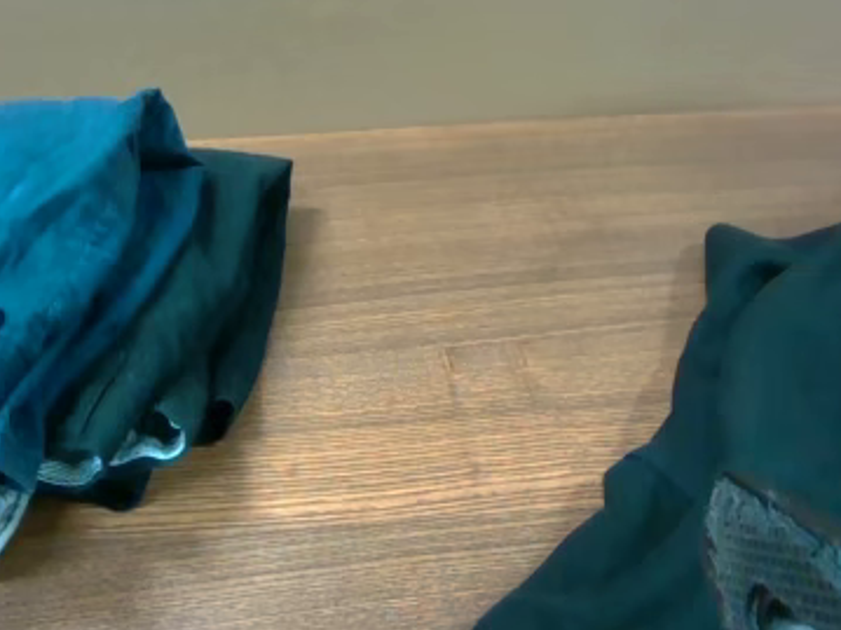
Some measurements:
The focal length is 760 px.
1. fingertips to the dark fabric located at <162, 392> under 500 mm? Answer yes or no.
yes
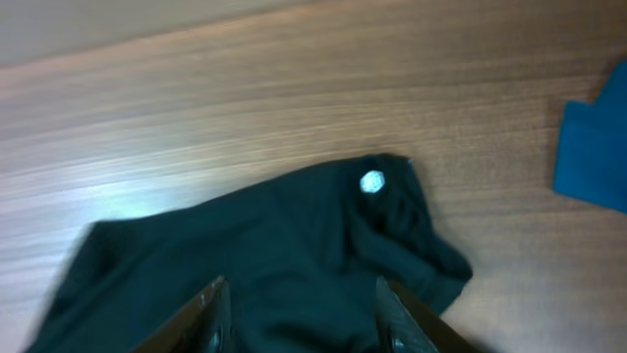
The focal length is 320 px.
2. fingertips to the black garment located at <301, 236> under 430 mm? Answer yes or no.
yes
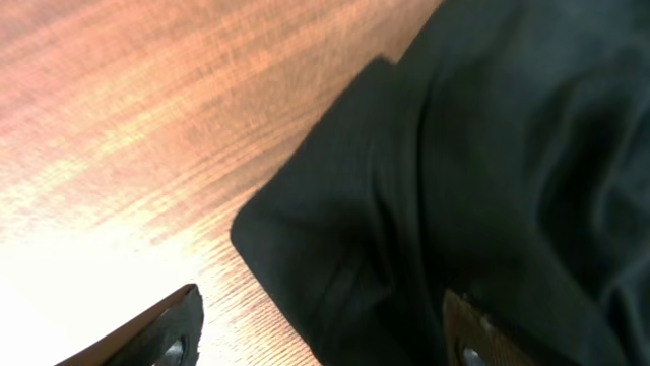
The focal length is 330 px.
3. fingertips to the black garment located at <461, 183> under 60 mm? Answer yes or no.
no
